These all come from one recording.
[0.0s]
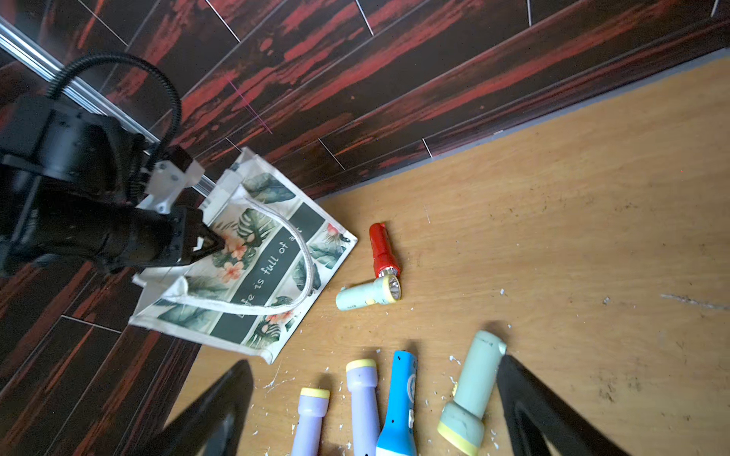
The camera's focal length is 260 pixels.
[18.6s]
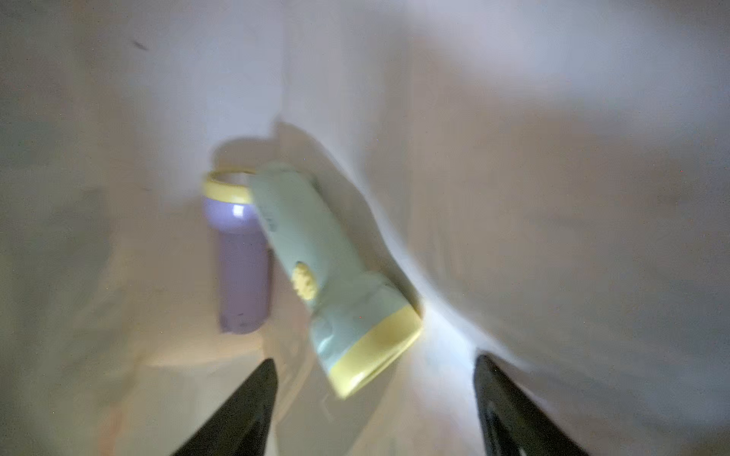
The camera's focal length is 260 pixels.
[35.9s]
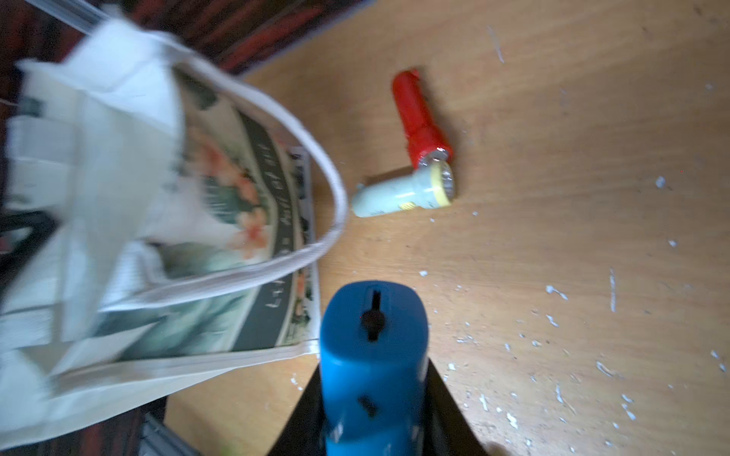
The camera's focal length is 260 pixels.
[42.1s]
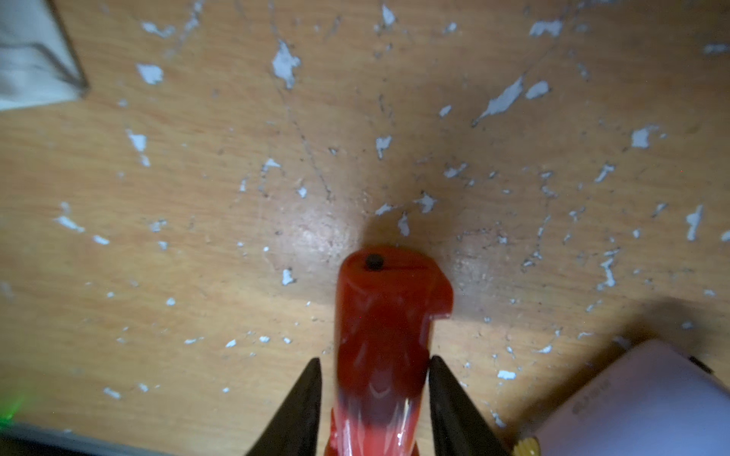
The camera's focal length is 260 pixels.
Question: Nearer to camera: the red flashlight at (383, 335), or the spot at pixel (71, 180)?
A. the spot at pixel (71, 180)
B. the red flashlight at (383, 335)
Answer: B.

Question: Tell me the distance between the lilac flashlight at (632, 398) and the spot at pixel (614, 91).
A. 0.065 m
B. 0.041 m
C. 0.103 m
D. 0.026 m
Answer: C.

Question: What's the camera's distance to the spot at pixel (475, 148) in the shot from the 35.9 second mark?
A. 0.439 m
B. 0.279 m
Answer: B.

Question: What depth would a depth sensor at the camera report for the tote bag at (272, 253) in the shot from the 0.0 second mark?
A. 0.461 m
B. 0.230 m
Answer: A.

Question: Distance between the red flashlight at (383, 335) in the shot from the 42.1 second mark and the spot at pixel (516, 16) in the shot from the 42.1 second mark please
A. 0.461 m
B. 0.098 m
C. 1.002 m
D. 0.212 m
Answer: B.

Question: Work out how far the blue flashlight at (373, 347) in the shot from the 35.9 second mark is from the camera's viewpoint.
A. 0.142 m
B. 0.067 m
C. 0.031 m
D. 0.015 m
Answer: B.

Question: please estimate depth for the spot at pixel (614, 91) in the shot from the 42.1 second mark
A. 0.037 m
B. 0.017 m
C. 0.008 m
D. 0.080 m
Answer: D.

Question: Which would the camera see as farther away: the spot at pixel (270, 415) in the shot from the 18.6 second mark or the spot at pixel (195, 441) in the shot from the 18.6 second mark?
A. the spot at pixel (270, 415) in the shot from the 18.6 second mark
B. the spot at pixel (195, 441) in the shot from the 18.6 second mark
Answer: A.

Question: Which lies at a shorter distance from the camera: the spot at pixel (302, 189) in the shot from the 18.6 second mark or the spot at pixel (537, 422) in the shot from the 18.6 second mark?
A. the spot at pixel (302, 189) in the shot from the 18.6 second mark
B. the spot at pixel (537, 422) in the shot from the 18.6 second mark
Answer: B.

